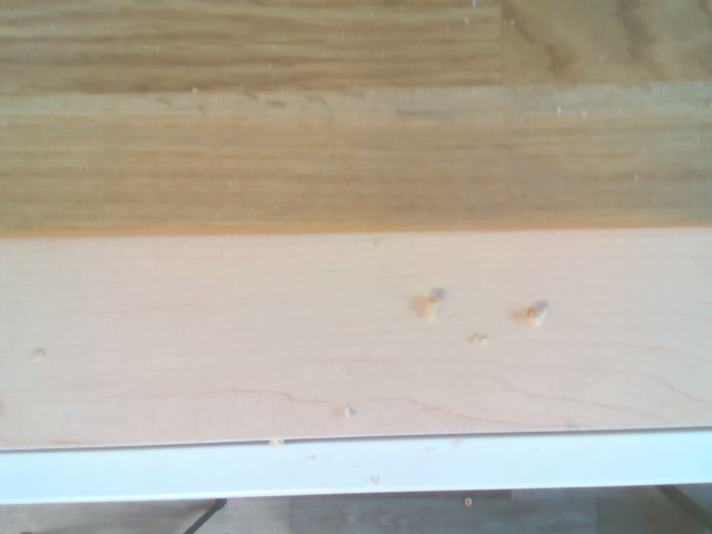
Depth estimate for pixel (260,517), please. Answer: It's roughly 0.634 m from the lens.
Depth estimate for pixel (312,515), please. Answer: It's roughly 0.636 m from the lens.
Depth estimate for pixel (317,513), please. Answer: It's roughly 0.636 m from the lens.
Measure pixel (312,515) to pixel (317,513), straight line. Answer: About 0.006 m apart.
